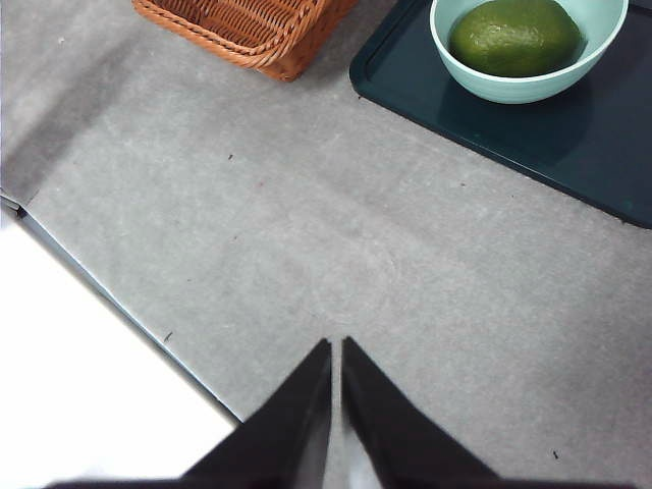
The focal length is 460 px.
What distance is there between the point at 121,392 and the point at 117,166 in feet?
0.681

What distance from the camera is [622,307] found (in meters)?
0.278

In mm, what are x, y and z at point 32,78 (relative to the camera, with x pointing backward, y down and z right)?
(-514, -184, -338)

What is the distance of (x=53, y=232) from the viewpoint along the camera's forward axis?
0.423 meters

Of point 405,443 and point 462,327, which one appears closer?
point 405,443

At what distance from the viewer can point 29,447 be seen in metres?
0.350

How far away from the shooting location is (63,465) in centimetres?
33.7

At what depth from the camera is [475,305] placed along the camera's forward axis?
30.1cm

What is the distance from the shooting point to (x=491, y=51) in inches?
12.24

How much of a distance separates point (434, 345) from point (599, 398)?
96 millimetres

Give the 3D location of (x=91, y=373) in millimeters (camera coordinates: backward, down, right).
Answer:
(-359, 102, -189)

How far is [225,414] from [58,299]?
19.0 centimetres

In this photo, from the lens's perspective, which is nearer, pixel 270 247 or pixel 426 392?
pixel 426 392

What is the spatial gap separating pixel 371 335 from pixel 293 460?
244 millimetres

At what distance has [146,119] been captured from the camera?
443 millimetres

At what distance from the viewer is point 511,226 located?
0.313 m

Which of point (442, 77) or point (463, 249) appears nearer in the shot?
point (463, 249)

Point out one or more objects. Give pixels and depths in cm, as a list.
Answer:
- avocado (514, 38): 30.3 cm
